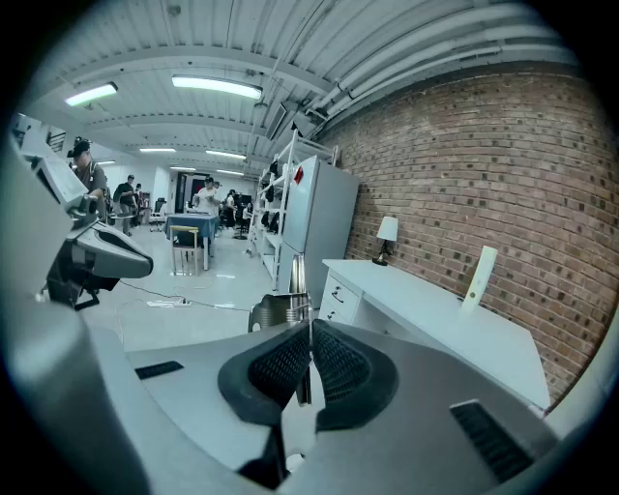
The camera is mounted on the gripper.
In this image, the depth of the table at (435, 313) is roughly 0.47 m.
The small lamp at (387, 232) appears at a camera distance of 1.04 m.
The nearer to the camera, of the spot at pixel (223, 245) and the spot at pixel (428, 143), is the spot at pixel (428, 143).
The photo places the spot at pixel (399, 153) at a depth of 1.04 m.
Between the spot at pixel (266, 286) and the spot at pixel (203, 152), the object deeper in the scene is the spot at pixel (203, 152).
